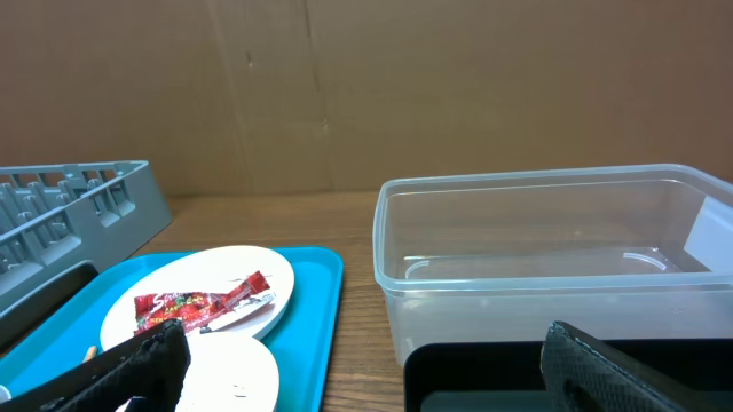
[INFO] TCP approach distance the red snack wrapper: 8.4 inches
[INFO] gap fingertips the white plate at [210, 272]: 15.1 inches
[INFO] lateral correction for the red snack wrapper: left 6.4 inches
